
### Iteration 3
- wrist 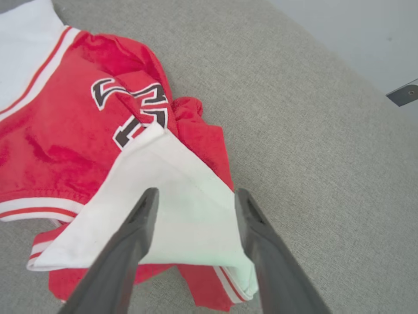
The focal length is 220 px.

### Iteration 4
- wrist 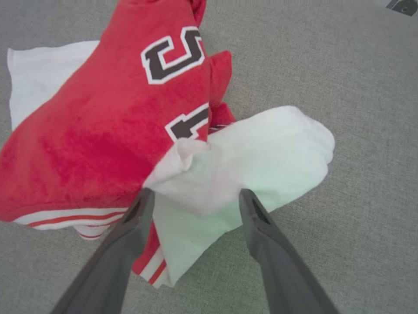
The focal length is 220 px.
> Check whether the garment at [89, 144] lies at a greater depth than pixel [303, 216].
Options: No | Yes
No
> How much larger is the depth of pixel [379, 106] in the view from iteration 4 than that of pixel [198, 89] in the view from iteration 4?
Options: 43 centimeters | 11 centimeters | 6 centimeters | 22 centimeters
11 centimeters
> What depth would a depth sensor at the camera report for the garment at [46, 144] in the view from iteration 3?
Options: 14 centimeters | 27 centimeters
14 centimeters
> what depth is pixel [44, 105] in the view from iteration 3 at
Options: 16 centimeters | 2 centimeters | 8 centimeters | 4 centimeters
16 centimeters
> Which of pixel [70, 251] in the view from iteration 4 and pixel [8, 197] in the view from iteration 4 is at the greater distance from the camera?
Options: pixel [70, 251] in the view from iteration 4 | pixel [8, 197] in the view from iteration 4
pixel [70, 251] in the view from iteration 4
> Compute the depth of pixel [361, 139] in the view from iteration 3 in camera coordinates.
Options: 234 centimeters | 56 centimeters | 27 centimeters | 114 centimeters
27 centimeters
